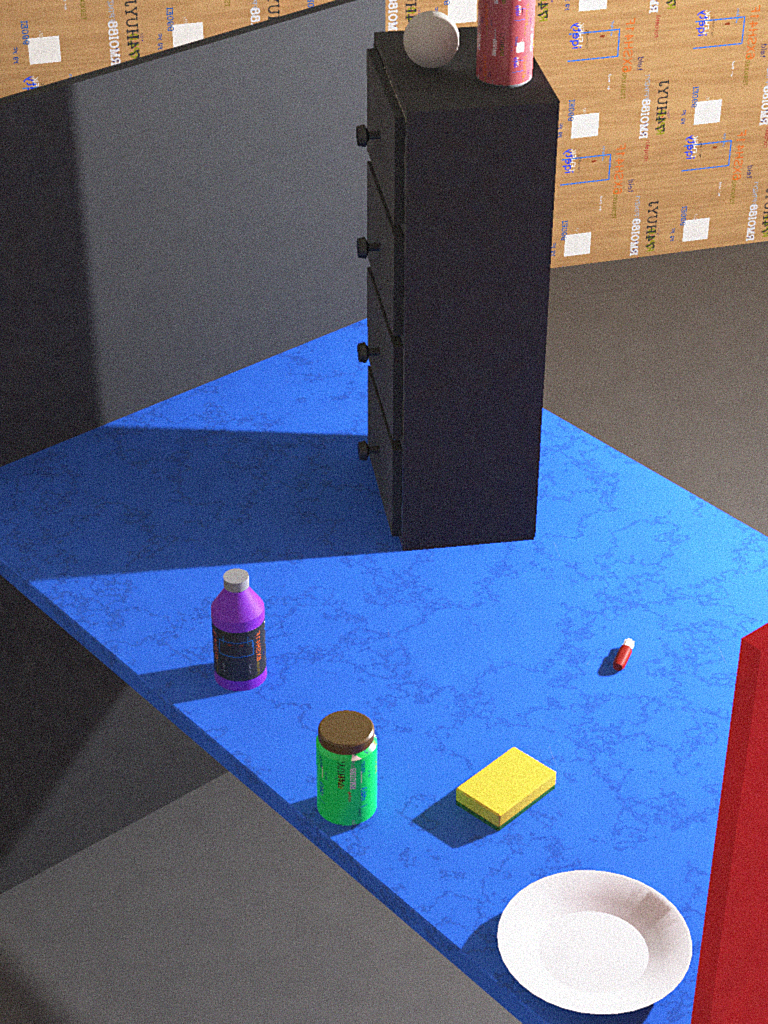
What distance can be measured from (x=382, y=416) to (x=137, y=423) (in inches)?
17.45

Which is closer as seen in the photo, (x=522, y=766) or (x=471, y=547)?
(x=522, y=766)

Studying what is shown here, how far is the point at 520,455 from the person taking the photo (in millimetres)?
2588

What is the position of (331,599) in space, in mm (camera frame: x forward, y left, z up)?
(2557, 67, -112)

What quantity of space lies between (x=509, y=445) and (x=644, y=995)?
2.686ft

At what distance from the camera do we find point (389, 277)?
8.098 ft

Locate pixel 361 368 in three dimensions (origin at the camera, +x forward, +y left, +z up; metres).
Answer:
(3.038, 0.034, 0.218)

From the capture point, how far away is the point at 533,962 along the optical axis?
80.27 inches

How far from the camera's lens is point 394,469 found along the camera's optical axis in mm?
2590

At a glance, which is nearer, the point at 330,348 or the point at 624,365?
the point at 330,348

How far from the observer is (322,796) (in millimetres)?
2200

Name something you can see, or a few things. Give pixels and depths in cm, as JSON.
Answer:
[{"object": "plate", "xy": [594, 942], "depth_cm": 206.7}, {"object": "plug", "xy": [623, 655], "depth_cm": 244.2}]

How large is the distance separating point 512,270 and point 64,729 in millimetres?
1145

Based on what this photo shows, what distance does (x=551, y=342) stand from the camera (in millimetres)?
4669

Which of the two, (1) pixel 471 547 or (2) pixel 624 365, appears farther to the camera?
(2) pixel 624 365

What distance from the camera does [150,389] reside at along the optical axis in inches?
115.42

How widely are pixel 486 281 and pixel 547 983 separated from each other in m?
0.865

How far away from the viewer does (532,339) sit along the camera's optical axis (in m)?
2.493
